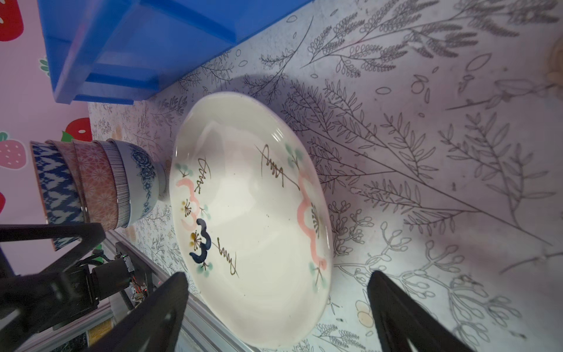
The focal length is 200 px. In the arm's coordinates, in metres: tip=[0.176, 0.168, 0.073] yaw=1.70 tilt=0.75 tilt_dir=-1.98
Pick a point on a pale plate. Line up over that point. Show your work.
Pale plate: pixel (251, 211)
Where the gripper would land: (313, 252)
Gap right in the picture ≈ -0.065 m
Gap up in the picture ≈ 0.009 m
Picture right, in the arm's axes = (cos(yaw), sin(yaw)) = (cos(1.70), sin(1.70)) = (-0.129, 0.992)
Picture up, in the arm's axes = (-sin(yaw), cos(yaw)) = (-0.992, -0.129)
Move = gap right · picture right + gap up · picture up = -0.065 · (-0.129, 0.992) + 0.009 · (-0.992, -0.129) = (-0.001, -0.066) m
Goal = tip + move = (0.176, 0.168) + (-0.001, -0.066) = (0.175, 0.102) m
Distance to move = √((-0.001)² + (-0.066)²) = 0.066 m
Lined up already (within 0.02 m)? 0.066 ≥ 0.02, so no
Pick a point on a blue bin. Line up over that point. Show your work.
Blue bin: pixel (122, 47)
Where the gripper would land: (313, 252)
Gap right in the picture ≈ -0.142 m
Gap up in the picture ≈ 0.134 m
Picture right, in the arm's axes = (cos(yaw), sin(yaw)) = (cos(1.70), sin(1.70)) = (-0.129, 0.992)
Picture up, in the arm's axes = (-sin(yaw), cos(yaw)) = (-0.992, -0.129)
Move = gap right · picture right + gap up · picture up = -0.142 · (-0.129, 0.992) + 0.134 · (-0.992, -0.129) = (-0.115, -0.158) m
Goal = tip + move = (0.176, 0.168) + (-0.115, -0.158) = (0.061, 0.010) m
Distance to move = √((-0.115)² + (-0.158)²) = 0.195 m
Lined up already (within 0.02 m)? 0.195 ≥ 0.02, so no
